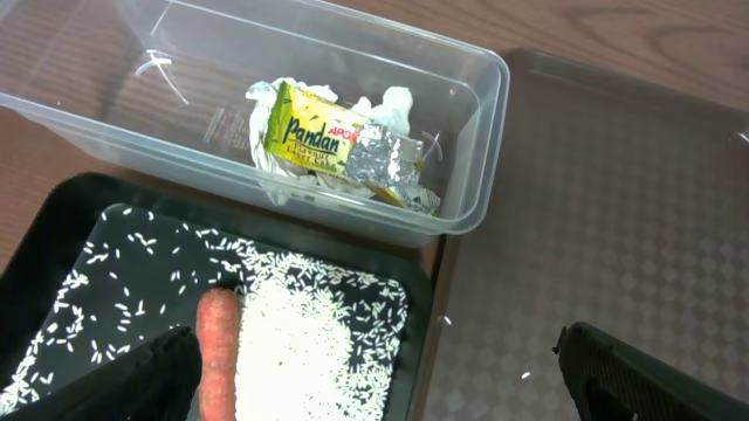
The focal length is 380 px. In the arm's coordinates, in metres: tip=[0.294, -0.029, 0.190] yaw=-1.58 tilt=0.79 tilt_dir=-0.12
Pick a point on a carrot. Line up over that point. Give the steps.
Carrot: at (219, 303)
Going straight down, the gripper lands at: (345, 343)
Gap right in the picture ~ -0.086 m
Gap up in the picture ~ 0.024 m
Picture right, in the arm's axes = (cos(yaw), sin(yaw)) = (cos(-1.58), sin(-1.58)) = (-0.009, -1.000)
Picture up, in the arm's axes = (-sin(yaw), cos(yaw)) = (1.000, -0.009)
Move = gap right * picture right + gap up * picture up = -0.086 * (-0.009, -1.000) + 0.024 * (1.000, -0.009) = (0.025, 0.086) m
Goal = tip + move = (0.294, -0.029) + (0.025, 0.086) = (0.319, 0.057) m
Length of the move = sqrt(0.025**2 + 0.086**2) = 0.090 m
Already lined up (within 0.02 m)? 0.090 >= 0.02, so no
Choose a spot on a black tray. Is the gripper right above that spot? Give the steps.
Black tray: at (48, 253)
Going straight down, the gripper lands at: (345, 343)
Gap right in the picture ~ -0.208 m
Gap up in the picture ~ 0.056 m
Picture right, in the arm's axes = (cos(yaw), sin(yaw)) = (cos(-1.58), sin(-1.58)) = (-0.009, -1.000)
Picture up, in the arm's axes = (-sin(yaw), cos(yaw)) = (1.000, -0.009)
Move = gap right * picture right + gap up * picture up = -0.208 * (-0.009, -1.000) + 0.056 * (1.000, -0.009) = (0.058, 0.207) m
Goal = tip + move = (0.294, -0.029) + (0.058, 0.207) = (0.352, 0.178) m
Length of the move = sqrt(0.058**2 + 0.207**2) = 0.215 m
Lined up (within 0.02 m)? 0.215 >= 0.02, so no
